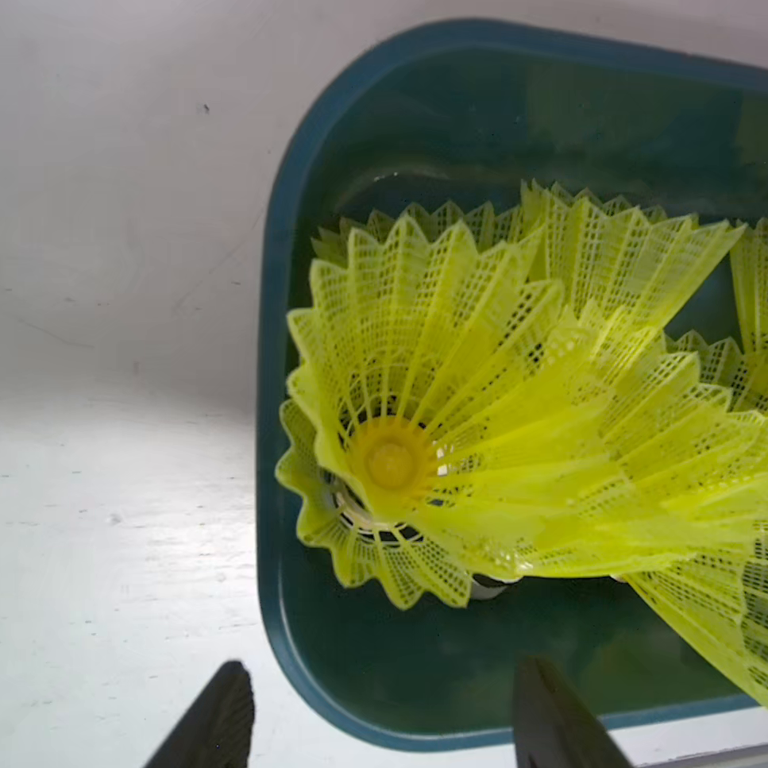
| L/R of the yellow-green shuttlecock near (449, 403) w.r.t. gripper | Right |
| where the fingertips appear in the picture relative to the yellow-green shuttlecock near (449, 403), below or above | Below |
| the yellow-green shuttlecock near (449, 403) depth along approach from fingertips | 2 inches |
